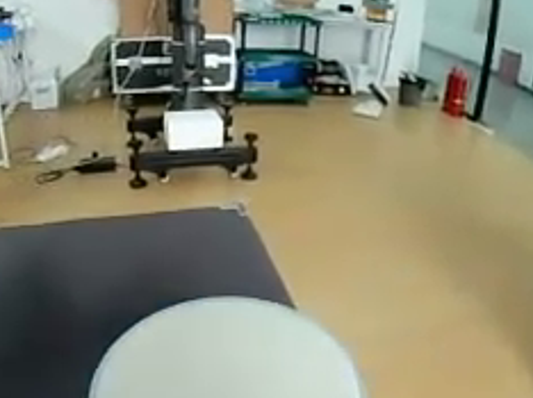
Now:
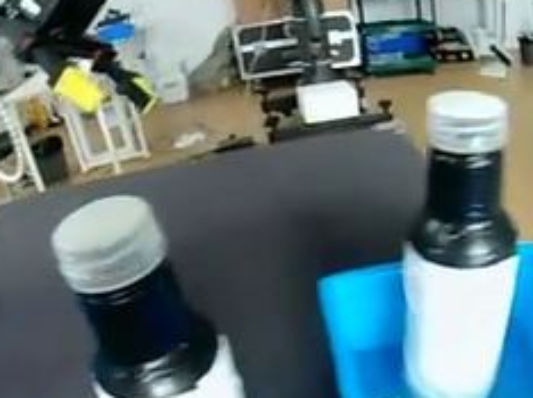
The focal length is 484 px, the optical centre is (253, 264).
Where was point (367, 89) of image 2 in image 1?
[236, 118]
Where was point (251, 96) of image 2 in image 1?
[119, 112]
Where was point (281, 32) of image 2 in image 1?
[159, 50]
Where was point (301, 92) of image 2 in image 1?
[168, 116]
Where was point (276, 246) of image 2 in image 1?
[94, 355]
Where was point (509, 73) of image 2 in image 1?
[383, 112]
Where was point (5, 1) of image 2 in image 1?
out of view
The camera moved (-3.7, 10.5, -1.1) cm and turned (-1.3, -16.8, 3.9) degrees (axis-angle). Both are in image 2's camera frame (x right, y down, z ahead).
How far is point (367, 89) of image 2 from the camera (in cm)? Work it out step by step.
In image 1: (236, 118)
Lens distortion: too large to triangulate
Depth ≈ 335.8 cm
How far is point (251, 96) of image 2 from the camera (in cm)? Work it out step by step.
In image 1: (119, 112)
Lens distortion: too large to triangulate
Depth ≈ 357.7 cm
